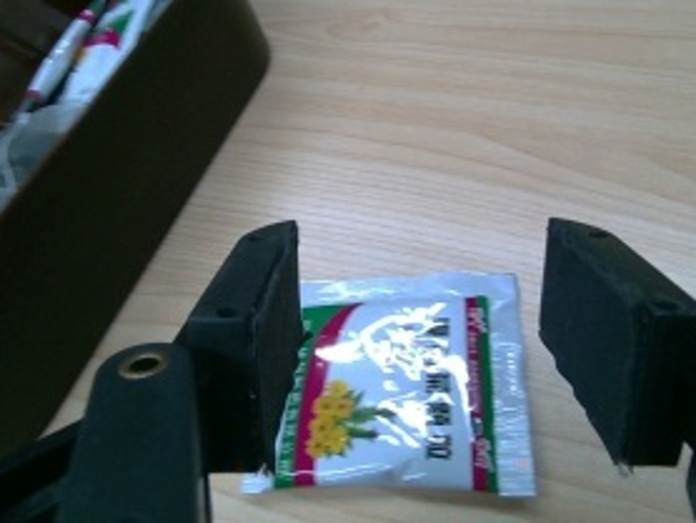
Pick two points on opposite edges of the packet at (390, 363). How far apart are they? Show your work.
Actual size ≈ 6.5 cm
Endpoints: (389, 483), (391, 277)
Apparent size = sqrt((391 - 389)^2 + (483 - 277)^2) = 206 px
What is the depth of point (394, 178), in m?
0.217
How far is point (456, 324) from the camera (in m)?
0.171
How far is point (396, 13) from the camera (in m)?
0.275
